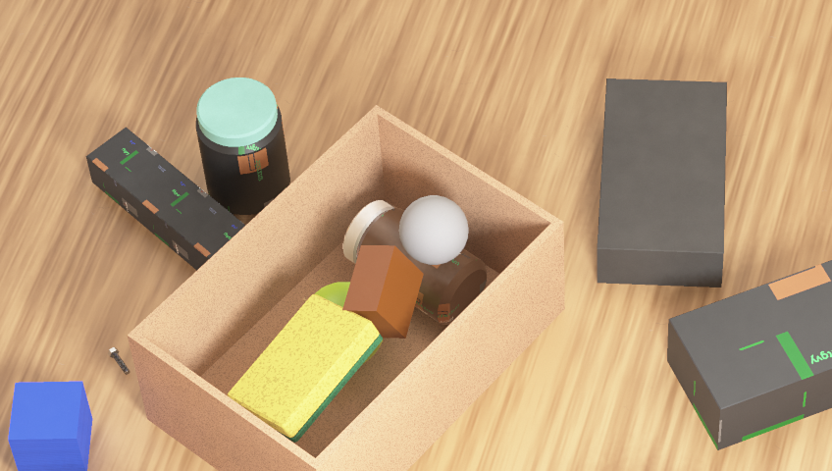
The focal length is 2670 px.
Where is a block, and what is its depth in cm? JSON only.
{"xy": [384, 289], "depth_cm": 211.3}
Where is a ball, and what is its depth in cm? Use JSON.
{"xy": [434, 230], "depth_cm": 215.2}
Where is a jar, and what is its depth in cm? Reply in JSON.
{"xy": [241, 145], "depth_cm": 224.1}
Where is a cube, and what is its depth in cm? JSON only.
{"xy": [50, 426], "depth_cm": 212.9}
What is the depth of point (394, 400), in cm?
206.4
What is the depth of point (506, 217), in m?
2.189
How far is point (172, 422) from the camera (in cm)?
216.0
